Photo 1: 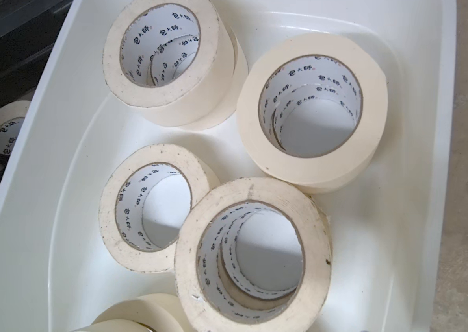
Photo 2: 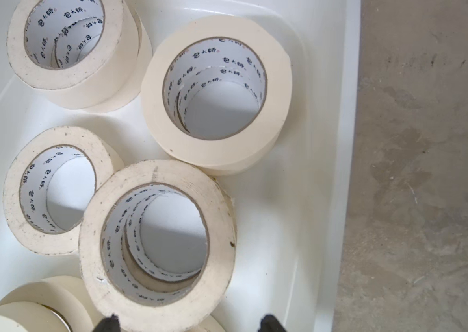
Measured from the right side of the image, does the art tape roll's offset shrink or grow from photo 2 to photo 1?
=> shrink
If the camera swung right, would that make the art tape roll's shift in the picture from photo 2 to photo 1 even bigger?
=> no
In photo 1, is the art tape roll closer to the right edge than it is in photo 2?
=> yes
